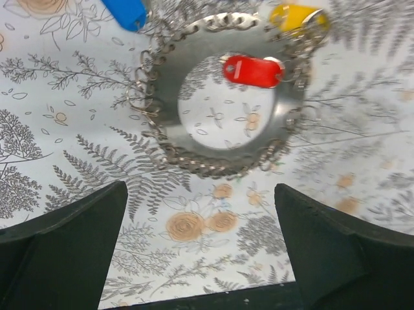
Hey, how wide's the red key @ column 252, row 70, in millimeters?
It's about 22 millimeters across.
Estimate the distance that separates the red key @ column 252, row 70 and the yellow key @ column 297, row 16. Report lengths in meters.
Estimated: 0.053 meters.
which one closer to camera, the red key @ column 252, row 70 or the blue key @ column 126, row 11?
Going with the blue key.
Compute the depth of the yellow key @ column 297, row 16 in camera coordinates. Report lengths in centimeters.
I'd estimate 19.8 centimeters.
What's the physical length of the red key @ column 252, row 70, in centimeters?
Roughly 5.2 centimeters.
